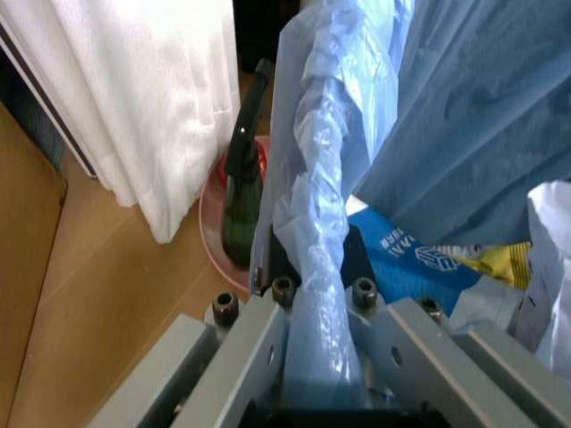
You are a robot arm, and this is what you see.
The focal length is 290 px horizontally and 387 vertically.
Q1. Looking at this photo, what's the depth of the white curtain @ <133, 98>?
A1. about 31.9 cm

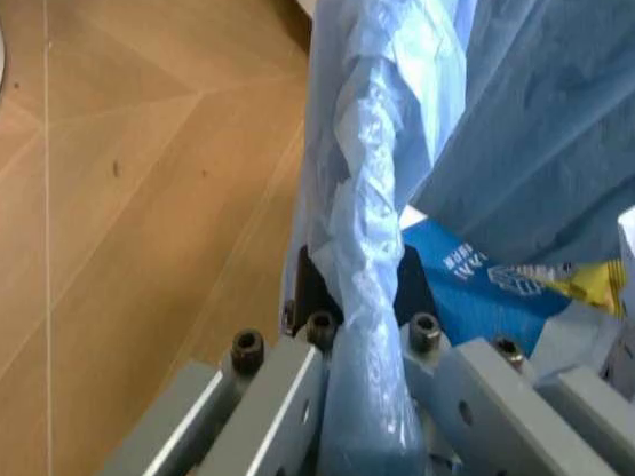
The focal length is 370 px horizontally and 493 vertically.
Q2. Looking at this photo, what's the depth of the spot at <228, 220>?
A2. about 47.4 cm

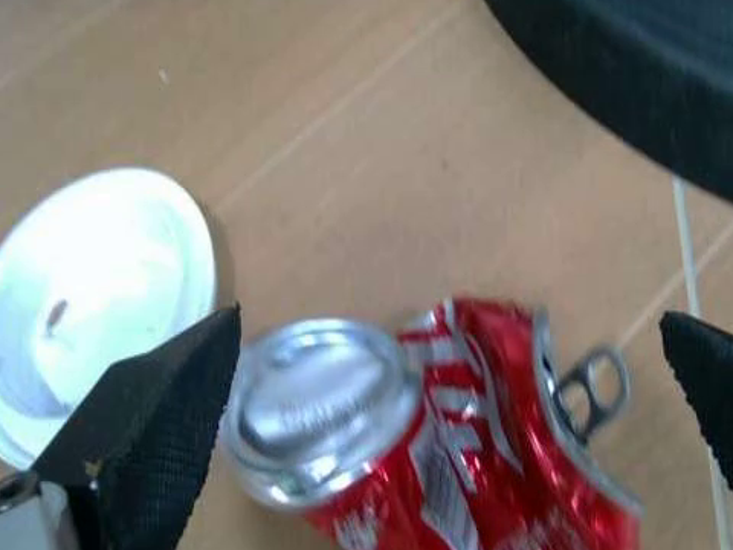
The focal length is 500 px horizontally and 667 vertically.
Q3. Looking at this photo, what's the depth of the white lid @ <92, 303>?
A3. about 21.5 cm

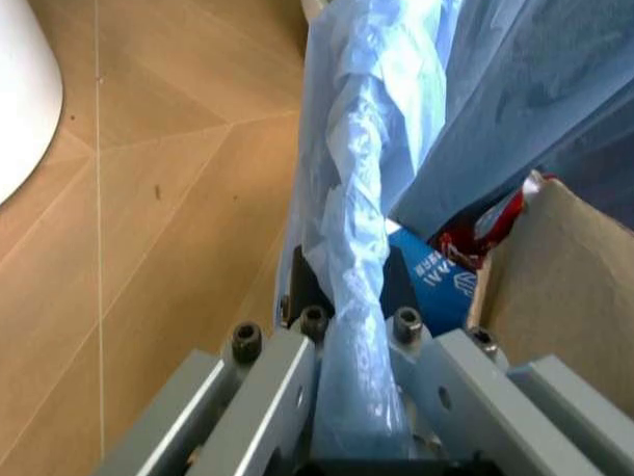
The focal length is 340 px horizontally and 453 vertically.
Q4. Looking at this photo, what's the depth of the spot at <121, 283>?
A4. about 43.3 cm

